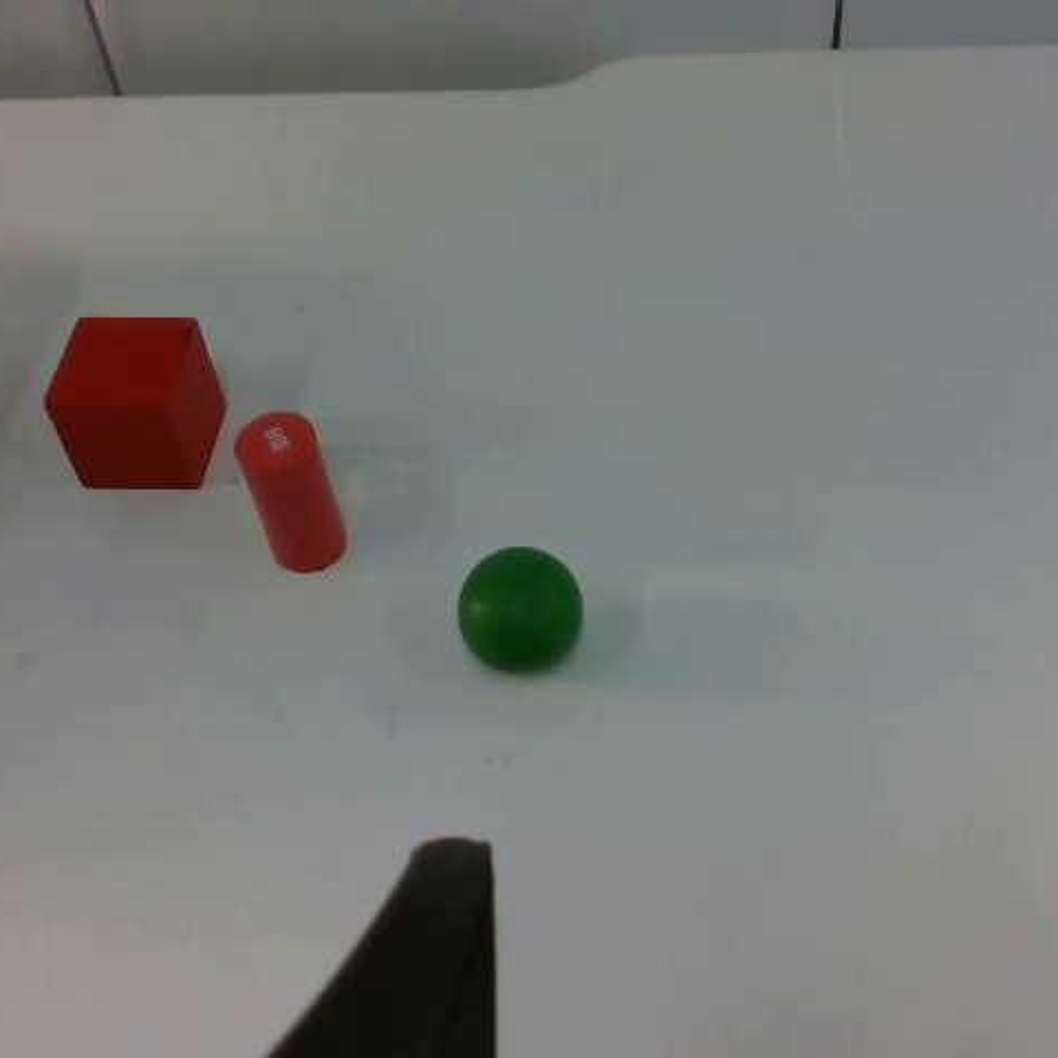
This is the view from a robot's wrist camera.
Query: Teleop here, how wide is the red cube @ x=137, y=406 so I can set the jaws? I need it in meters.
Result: 0.072 m
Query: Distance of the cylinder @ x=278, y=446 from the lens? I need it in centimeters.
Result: 46.9 cm
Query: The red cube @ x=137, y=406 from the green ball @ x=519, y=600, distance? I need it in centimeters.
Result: 16.8 cm
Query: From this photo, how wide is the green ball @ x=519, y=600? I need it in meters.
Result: 0.042 m
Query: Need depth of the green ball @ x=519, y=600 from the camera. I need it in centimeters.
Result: 45.3 cm
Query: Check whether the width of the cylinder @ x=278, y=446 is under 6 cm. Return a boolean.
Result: true
